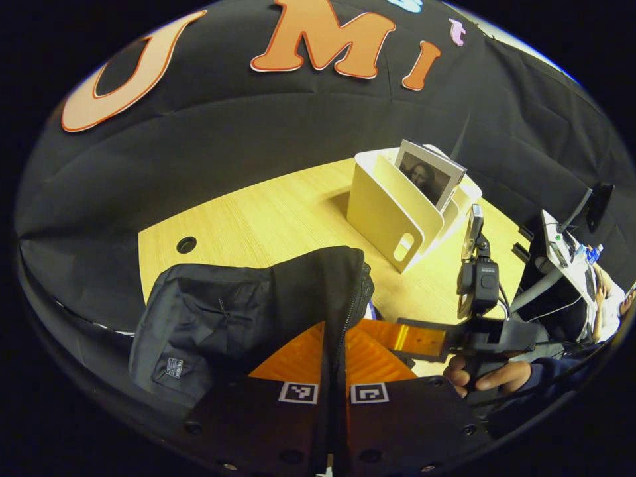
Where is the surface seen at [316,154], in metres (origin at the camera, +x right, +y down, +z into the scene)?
(-0.008, -0.322, 0.666)

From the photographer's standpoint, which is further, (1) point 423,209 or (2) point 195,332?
(1) point 423,209

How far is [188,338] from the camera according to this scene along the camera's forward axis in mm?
265

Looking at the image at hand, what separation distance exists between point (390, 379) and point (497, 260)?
27.83 inches

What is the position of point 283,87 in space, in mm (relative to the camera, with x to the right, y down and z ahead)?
(-89, -412, 380)

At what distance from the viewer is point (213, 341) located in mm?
275

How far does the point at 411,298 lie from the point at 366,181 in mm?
308

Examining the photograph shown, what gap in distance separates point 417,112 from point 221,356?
3.362ft

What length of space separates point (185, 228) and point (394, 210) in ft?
1.77

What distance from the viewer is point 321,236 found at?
0.53m

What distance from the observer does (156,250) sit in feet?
1.52

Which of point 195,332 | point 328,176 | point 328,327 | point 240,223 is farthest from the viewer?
point 328,176

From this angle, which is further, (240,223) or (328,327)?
(240,223)

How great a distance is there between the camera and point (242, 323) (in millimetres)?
298

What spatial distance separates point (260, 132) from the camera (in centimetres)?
47.9

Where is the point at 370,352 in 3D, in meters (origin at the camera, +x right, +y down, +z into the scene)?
(0.028, 0.070, 0.096)

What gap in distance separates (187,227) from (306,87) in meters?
0.53

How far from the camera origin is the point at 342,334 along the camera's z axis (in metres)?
0.12

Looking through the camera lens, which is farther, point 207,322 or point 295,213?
point 295,213

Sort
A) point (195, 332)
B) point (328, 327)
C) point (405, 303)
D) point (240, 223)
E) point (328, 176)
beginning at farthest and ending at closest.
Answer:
1. point (328, 176)
2. point (240, 223)
3. point (405, 303)
4. point (195, 332)
5. point (328, 327)

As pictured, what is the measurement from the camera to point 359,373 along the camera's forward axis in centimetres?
7.9

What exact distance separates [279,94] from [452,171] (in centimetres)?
44.6

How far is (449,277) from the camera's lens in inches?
18.19
